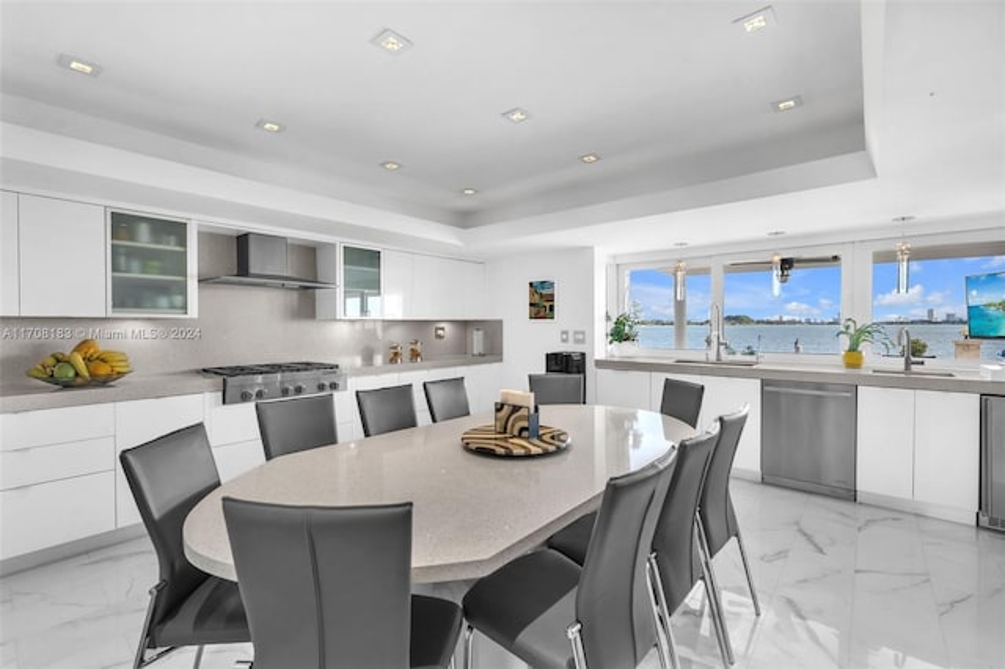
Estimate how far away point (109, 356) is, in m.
3.11
